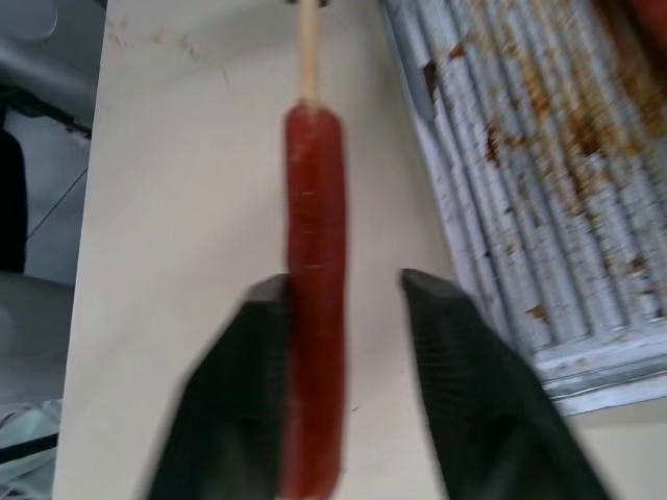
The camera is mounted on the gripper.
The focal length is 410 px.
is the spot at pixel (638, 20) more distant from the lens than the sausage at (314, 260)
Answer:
yes
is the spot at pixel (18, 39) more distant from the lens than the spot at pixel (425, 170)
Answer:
yes
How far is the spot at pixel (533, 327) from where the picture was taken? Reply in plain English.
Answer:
5.7 in, roughly.
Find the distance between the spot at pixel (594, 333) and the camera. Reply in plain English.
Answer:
Roughly 5.6 in.
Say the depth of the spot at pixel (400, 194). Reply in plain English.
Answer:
6.2 in, roughly.
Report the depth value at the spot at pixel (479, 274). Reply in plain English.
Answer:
About 5.8 in.
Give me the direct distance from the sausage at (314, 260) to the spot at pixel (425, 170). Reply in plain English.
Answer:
Estimated: 3.4 in.
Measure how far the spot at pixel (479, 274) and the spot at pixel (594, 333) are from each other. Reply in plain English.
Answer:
It comes to 1.8 in.
